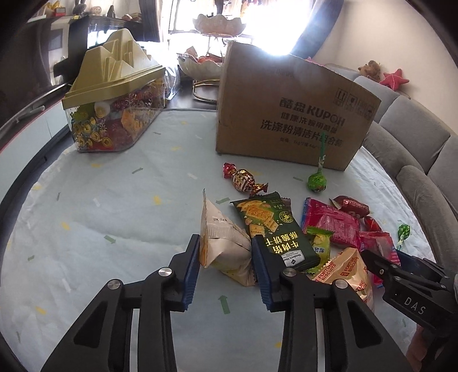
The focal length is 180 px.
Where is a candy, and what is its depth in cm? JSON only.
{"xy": [242, 178], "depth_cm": 18.3}
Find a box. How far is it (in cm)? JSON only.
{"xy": [277, 104], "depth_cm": 18.2}
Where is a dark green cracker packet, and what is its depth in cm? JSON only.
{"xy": [266, 216], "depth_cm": 14.9}
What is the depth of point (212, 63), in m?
0.33
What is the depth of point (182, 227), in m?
0.15
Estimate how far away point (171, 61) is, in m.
0.45
